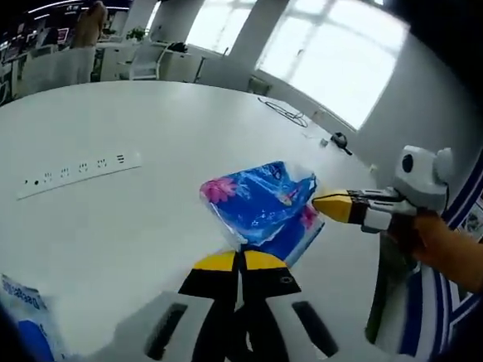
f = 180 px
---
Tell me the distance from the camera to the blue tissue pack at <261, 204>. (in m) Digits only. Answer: 0.15
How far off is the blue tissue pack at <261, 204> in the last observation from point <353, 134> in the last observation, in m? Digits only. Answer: 2.11
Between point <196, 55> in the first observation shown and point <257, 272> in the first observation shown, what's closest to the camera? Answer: point <257, 272> in the first observation shown
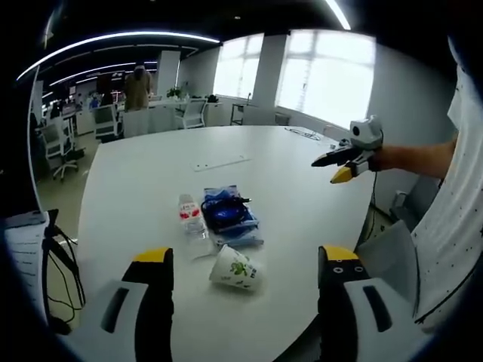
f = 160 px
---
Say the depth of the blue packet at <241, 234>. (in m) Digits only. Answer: 0.35
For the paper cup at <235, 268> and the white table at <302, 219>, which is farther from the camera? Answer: white table
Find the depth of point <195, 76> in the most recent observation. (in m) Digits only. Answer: 4.74
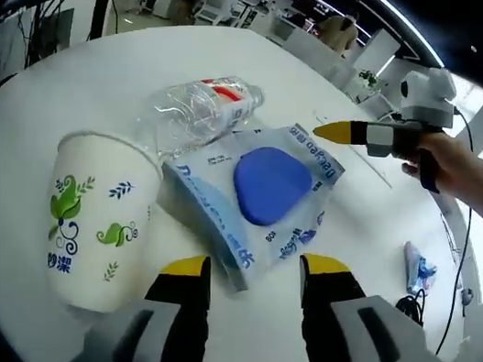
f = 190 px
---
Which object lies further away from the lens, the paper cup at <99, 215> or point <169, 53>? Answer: point <169, 53>
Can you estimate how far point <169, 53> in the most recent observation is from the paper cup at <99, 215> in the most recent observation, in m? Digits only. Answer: 0.33
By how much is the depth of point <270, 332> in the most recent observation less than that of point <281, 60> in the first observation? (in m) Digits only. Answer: 1.90
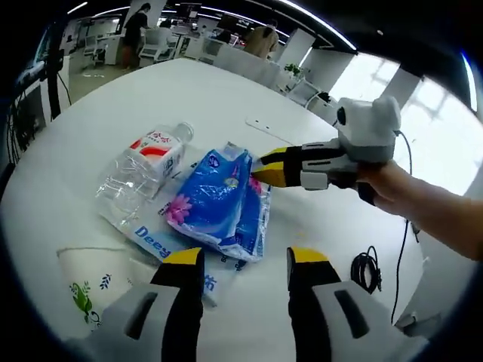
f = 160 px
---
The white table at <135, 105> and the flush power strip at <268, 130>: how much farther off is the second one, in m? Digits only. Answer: 0.16
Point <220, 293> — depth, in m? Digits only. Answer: 0.13
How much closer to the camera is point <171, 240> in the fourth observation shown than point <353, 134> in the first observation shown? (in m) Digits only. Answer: 1.57
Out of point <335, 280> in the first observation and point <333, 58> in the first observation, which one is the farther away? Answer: point <333, 58> in the first observation
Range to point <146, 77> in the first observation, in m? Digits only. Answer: 1.74
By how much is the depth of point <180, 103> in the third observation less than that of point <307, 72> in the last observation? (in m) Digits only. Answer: 4.51
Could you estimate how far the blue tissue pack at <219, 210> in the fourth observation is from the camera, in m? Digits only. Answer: 0.15
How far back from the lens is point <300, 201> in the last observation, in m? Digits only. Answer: 0.28
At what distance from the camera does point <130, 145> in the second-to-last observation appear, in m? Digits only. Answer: 0.09
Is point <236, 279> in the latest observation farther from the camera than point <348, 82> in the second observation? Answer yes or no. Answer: No
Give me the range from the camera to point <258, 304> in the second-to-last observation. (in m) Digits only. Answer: 0.13
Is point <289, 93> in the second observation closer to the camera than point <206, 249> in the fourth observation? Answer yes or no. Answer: No
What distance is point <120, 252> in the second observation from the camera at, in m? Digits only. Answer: 0.24
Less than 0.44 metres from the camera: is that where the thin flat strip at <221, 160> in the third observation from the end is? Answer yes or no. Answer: No
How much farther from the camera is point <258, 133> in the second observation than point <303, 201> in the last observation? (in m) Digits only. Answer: 0.99
